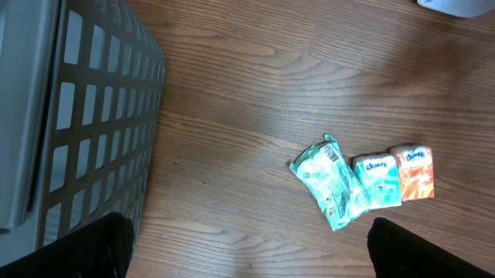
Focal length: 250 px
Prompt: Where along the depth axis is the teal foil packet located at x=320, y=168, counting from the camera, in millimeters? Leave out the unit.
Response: 357

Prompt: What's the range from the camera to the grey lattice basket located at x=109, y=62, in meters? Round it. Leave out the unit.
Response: 0.17

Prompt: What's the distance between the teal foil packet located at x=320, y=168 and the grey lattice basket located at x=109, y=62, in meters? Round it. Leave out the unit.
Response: 0.29

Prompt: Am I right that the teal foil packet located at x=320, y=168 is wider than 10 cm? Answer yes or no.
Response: no

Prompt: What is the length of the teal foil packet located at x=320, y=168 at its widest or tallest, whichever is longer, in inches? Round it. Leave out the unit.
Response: 5

